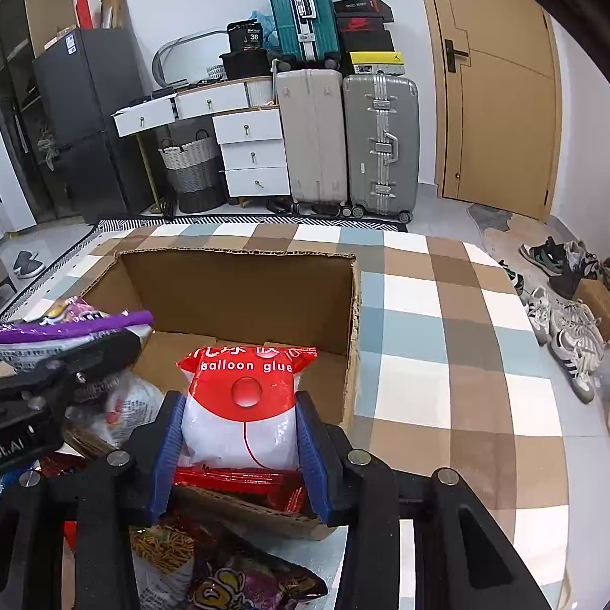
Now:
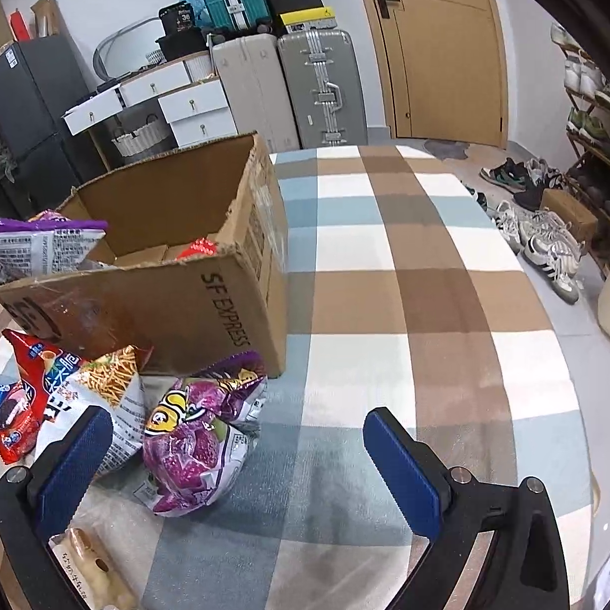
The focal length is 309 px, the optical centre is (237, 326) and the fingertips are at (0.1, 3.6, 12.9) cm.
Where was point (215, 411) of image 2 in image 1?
out of view
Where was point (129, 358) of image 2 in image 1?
[187, 547]
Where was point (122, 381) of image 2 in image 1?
[177, 561]
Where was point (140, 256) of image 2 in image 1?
[182, 346]
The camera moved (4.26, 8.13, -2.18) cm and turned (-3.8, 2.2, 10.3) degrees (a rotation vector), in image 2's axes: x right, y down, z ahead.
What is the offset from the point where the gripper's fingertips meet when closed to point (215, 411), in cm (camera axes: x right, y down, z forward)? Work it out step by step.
Match in image 1: out of view, so can't triangulate
Depth ≈ 12.3 cm
Right of the camera = (x - centre x) × depth / focal length = (215 - 237) × 12.3 / 309 = -0.9 cm
Down from the camera = (y - centre y) × depth / focal length = (411 - 326) × 12.3 / 309 = 3.4 cm
From the fingertips = (right, down, depth) - fingertips = (-0.9, 3.4, 12.3) - (0.1, 3.6, 12.9) = (-1.0, -0.2, -0.6) cm
Between the fingers? yes
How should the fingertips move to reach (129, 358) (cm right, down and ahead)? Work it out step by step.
Match in image 1: (187, 547)
Lens distortion: too large to triangulate
Depth ≈ 14.2 cm
Right of the camera ≈ -5.2 cm
Down from the camera ≈ 1.6 cm
From the fingertips = (right, down, depth) - fingertips = (-5.2, 1.6, 14.2) - (0.1, 3.6, 12.9) = (-5.3, -2.0, 1.3) cm
Between the fingers? no
